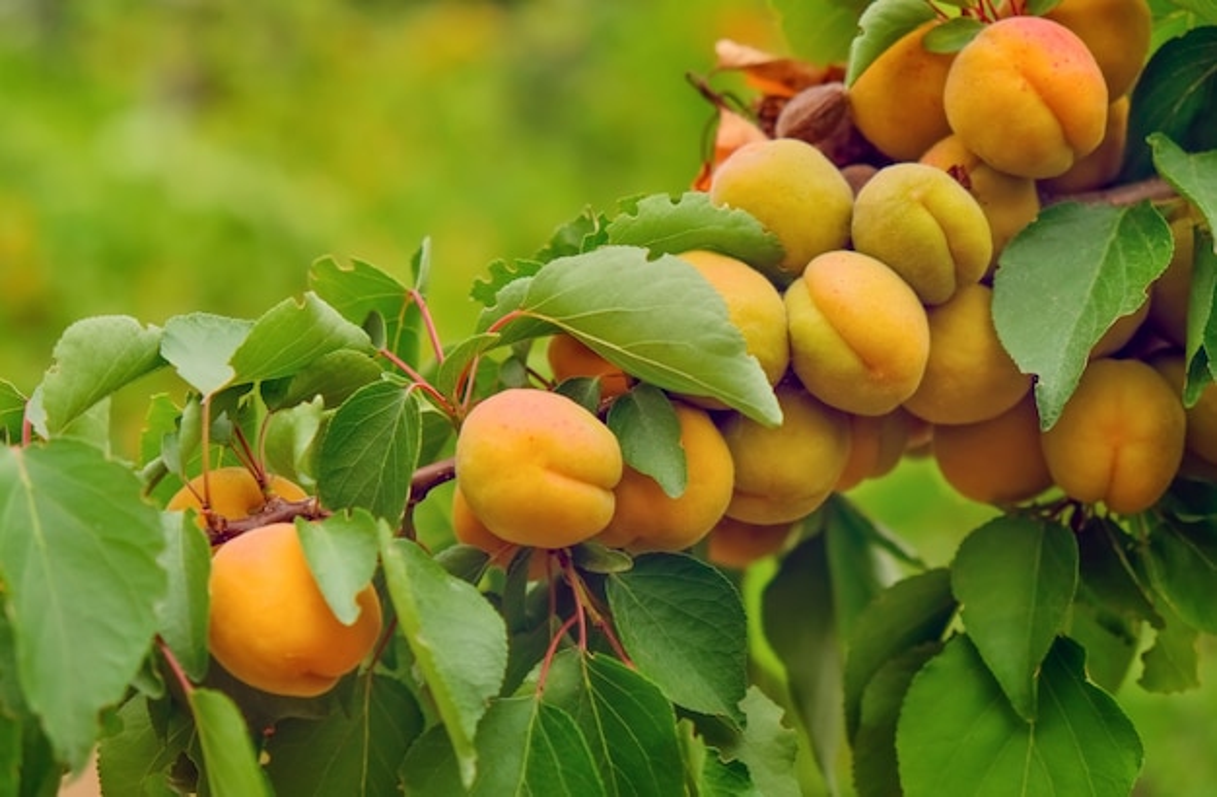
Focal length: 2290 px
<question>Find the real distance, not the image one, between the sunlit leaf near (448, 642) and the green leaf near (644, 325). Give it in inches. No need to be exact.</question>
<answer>Around 4 inches</answer>
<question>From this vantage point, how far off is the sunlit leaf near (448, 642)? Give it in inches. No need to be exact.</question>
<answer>Around 23 inches</answer>
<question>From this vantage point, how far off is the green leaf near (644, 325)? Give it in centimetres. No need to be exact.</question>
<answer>Around 62 centimetres</answer>
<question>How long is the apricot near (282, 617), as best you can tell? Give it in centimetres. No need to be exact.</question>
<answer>Around 5 centimetres</answer>
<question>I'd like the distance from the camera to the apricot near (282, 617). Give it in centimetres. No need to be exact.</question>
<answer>Around 59 centimetres</answer>
